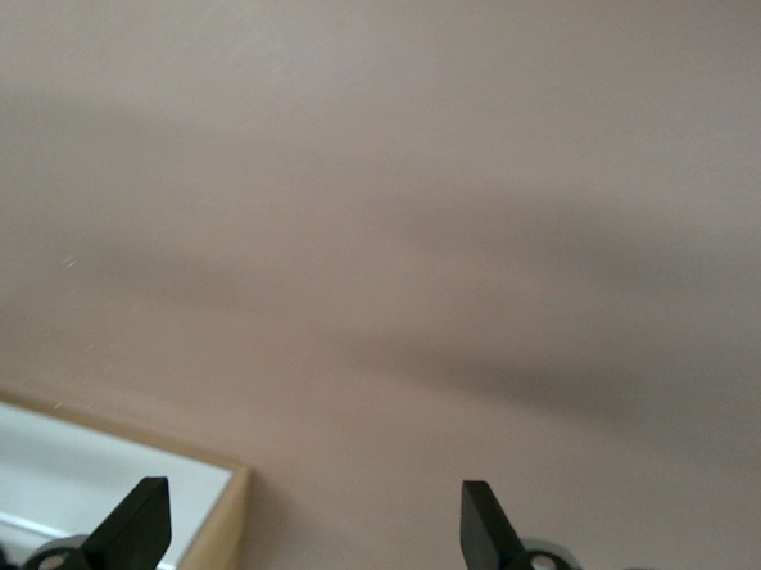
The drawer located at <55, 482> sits 11.4 inches from the gripper's fingertips.
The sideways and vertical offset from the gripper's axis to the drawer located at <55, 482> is 8.0 inches left and 3.4 inches down.
